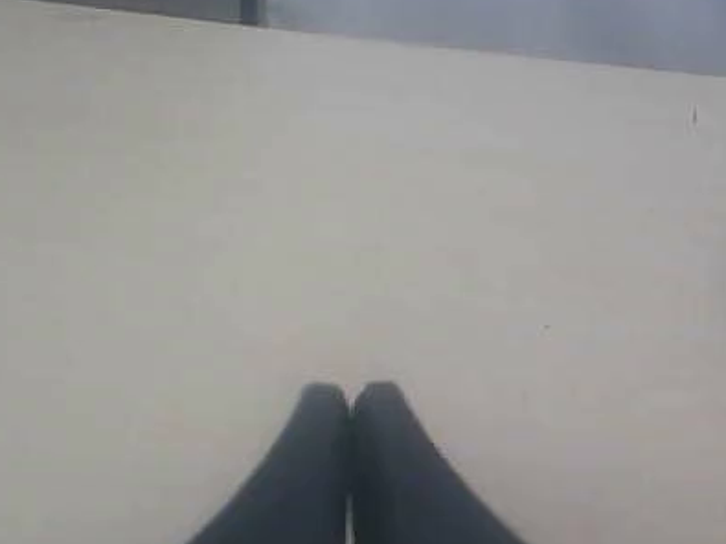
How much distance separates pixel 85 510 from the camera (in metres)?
0.32

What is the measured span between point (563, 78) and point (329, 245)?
29.3cm

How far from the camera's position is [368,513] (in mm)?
93

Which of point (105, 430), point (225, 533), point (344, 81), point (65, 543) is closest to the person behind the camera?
point (225, 533)

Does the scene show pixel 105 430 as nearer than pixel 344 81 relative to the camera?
Yes

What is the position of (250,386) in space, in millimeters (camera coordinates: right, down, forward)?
(-47, 48, 378)

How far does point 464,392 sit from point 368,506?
0.981 ft

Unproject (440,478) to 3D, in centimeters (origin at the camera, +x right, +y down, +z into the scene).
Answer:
(0.8, 2.1, 9.1)

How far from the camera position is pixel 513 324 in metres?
0.43

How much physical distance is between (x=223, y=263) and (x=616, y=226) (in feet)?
0.72

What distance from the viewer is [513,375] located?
398mm

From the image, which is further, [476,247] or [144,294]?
[476,247]

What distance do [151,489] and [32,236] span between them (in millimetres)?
175

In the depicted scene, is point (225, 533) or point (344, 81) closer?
point (225, 533)

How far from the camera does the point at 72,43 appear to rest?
64.1 cm

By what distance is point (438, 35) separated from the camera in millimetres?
1106

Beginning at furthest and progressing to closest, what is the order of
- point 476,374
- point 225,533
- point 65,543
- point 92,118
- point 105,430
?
point 92,118, point 476,374, point 105,430, point 65,543, point 225,533

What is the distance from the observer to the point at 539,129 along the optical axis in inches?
23.49

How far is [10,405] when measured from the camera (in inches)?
14.10

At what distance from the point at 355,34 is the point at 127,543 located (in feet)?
2.91

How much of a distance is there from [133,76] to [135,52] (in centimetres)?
4.0

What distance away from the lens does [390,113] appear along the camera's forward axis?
59.7 cm

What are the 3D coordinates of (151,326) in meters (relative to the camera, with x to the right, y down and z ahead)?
(-0.094, 0.024, 0.402)
